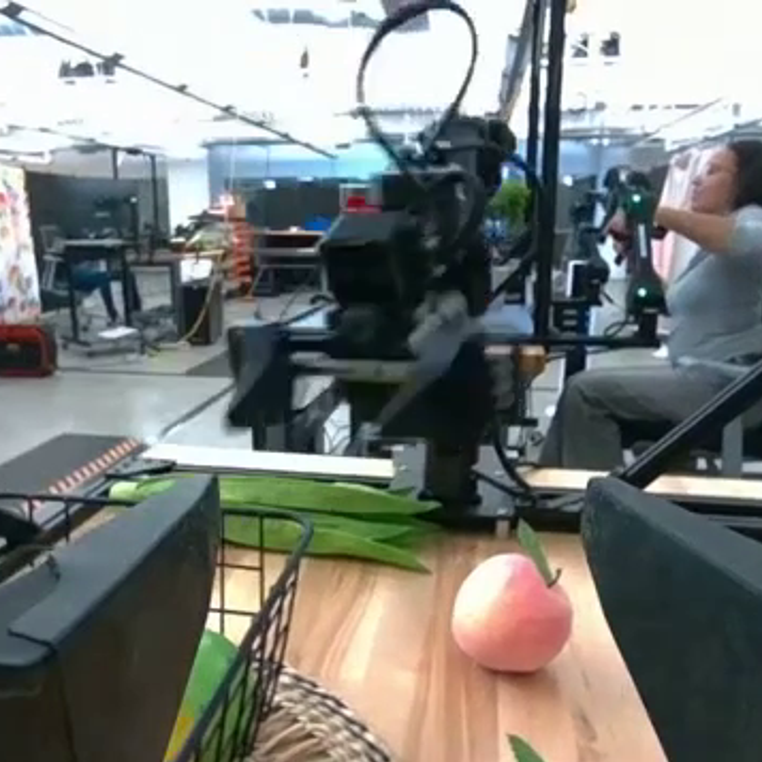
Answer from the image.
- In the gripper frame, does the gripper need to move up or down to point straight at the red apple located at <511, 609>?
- down
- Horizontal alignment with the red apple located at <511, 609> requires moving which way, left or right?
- right
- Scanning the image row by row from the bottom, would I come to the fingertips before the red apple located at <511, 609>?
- no
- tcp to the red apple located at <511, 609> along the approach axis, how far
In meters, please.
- 0.281 meters
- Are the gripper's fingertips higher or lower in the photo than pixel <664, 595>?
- higher
